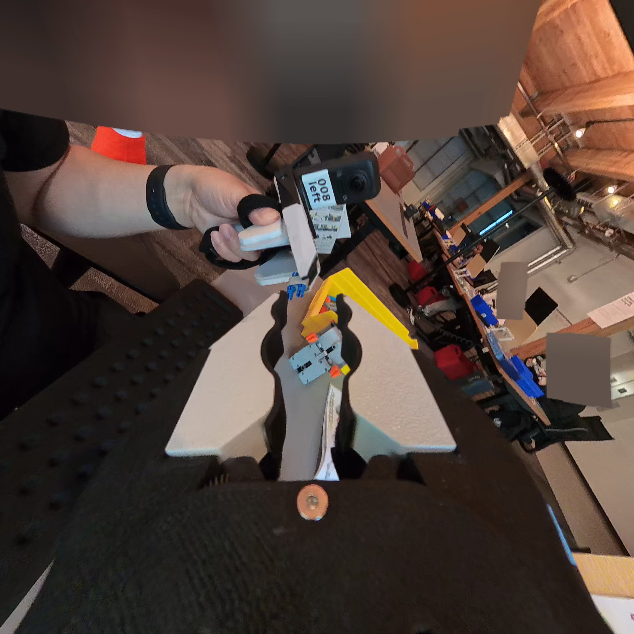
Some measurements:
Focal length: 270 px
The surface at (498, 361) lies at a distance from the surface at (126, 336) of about 2.39 meters.
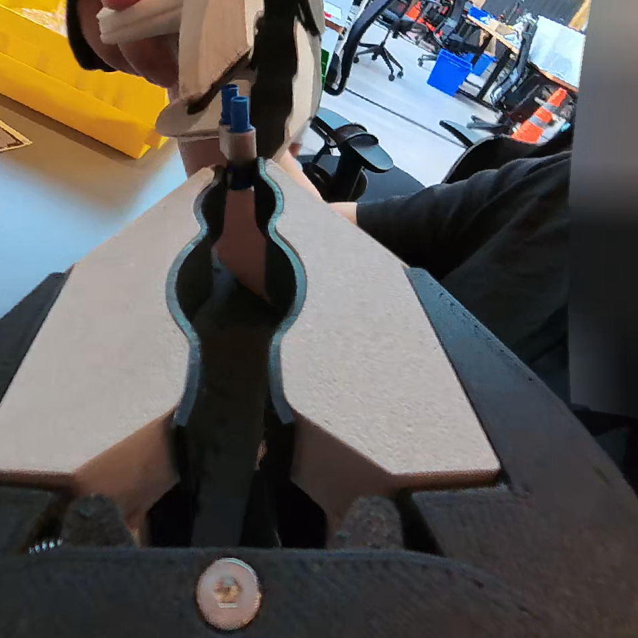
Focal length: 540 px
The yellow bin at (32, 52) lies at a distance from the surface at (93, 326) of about 0.58 meters.
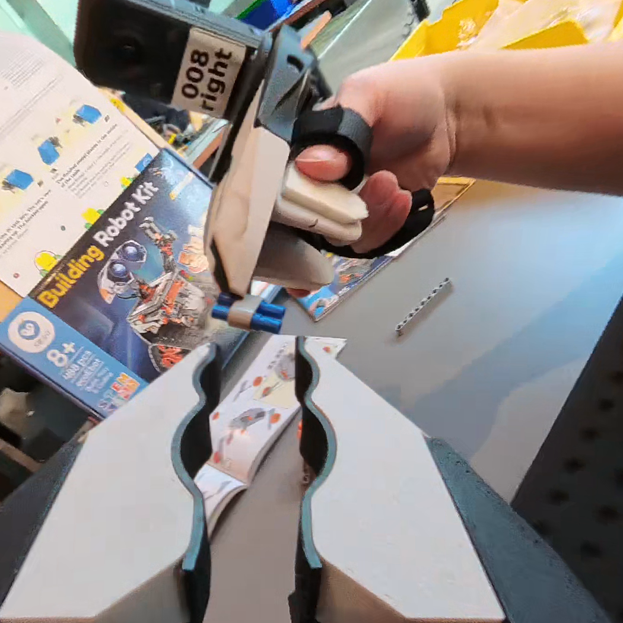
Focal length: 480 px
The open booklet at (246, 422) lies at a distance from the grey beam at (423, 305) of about 0.21 meters.
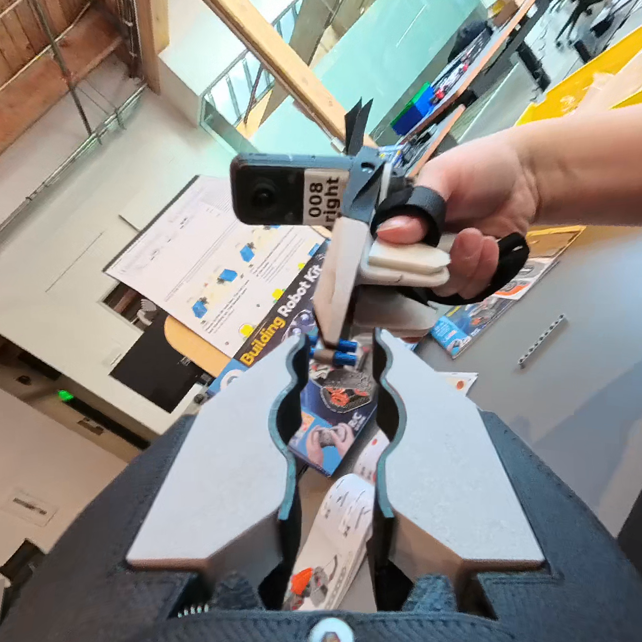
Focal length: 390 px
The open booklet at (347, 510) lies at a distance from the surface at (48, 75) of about 4.83 meters.
